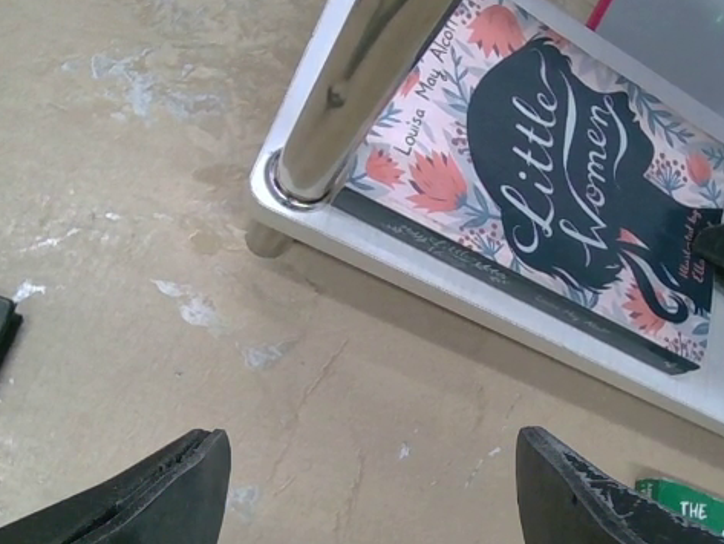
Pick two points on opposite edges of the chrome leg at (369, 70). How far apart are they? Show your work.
Real size ~ 2.3 cm
Endpoints: (333, 46), (395, 88)
Size in the image = sqrt((395 - 333)**2 + (88 - 46)**2) = 75 px
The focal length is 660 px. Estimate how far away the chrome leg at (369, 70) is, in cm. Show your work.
Depth = focal length * real size / size in the image = 660 * 2.3 / 75 = 20.2 cm
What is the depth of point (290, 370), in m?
0.327
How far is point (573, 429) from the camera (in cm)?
38.7
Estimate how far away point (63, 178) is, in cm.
30.4
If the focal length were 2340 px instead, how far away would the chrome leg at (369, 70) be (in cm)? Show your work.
Depth = focal length * real size / size in the image = 2340 * 2.3 / 75 = 71.8 cm
